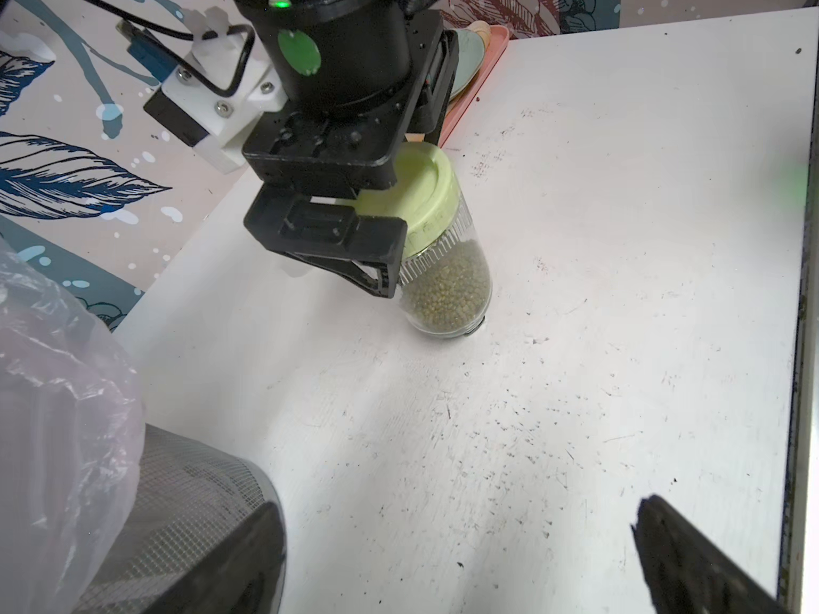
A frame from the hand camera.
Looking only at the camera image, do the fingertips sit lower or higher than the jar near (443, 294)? lower
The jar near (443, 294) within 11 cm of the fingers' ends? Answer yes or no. no
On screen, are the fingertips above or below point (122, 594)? above
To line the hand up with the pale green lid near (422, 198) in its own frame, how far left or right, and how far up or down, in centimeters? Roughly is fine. 2 left, then 5 up
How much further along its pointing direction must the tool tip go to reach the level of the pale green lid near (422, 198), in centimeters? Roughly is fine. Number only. 16
